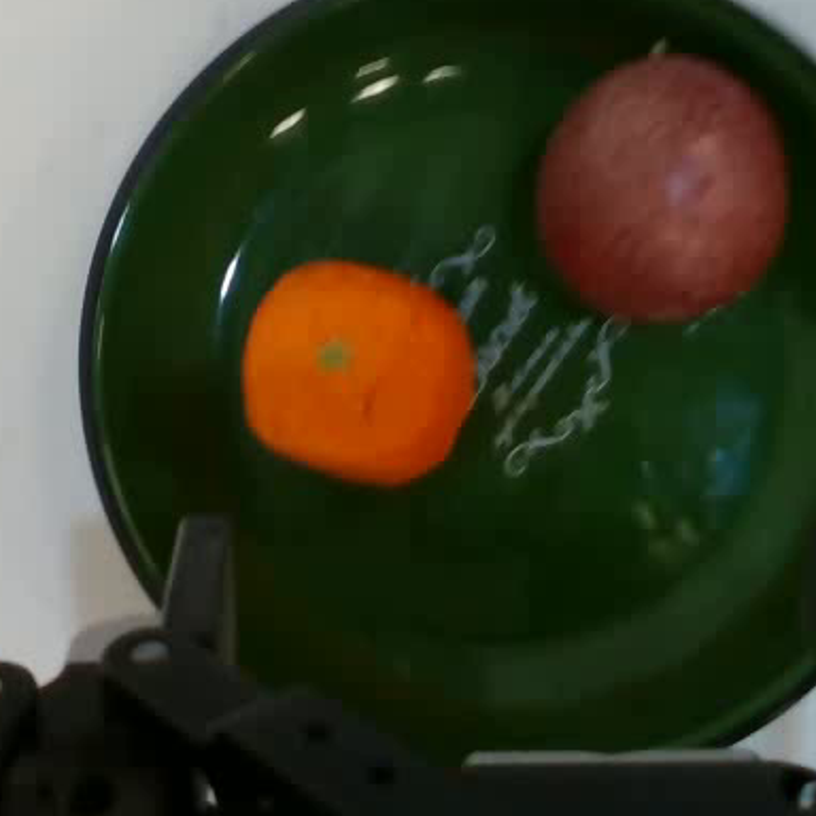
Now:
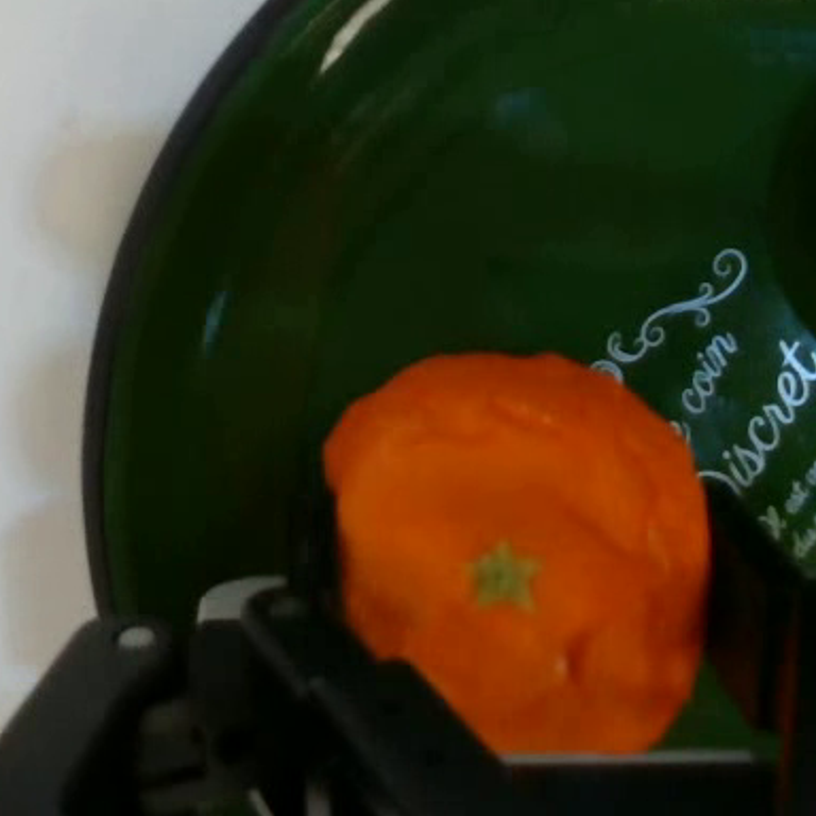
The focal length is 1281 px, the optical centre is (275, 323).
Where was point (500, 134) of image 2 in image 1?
[355, 151]
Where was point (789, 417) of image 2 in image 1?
[516, 329]
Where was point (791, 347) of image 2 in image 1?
[519, 287]
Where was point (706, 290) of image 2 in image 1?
[470, 250]
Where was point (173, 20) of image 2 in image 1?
[169, 76]
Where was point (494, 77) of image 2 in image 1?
[352, 116]
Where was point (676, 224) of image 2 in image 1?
[455, 210]
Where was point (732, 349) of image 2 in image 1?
[484, 287]
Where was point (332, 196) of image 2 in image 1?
[252, 180]
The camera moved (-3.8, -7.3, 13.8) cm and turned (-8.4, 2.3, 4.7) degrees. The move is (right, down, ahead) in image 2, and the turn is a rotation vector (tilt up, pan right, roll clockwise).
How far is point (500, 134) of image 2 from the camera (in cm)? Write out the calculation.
In image 1: (355, 151)
Lens distortion: small
Without the rotation = (355, 151) rotated by (8.4, -2.3, -4.7) degrees = (283, -49)
Parallax in x = 283 - 500 = -217 px
Pixels from centre = 283 - 275 = 8 px
Depth = (focal length × move right - pixels from centre × move ahead) / parallax = (1281 × (-3.8) - 8 × 13.8) / (-217) = (-4867.8 - 110.4) / (-217) = -4978.2 / (-217) = 22.9 cm
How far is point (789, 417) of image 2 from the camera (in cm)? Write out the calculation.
In image 1: (516, 329)
Lens distortion: small
Without the rotation = (516, 329) rotated by (8.4, -2.3, -4.7) degrees = (457, 123)
Parallax in x = 457 - 789 = -332 px
Pixels from centre = 457 - 275 = 182 px
Depth = (focal length × move right - pixels from centre × move ahead) / parallax = (1281 × (-3.8) - 182 × 13.8) / (-332) = (-4867.8 - 2511.6) / (-332) = -7379.4 / (-332) = 22.2 cm
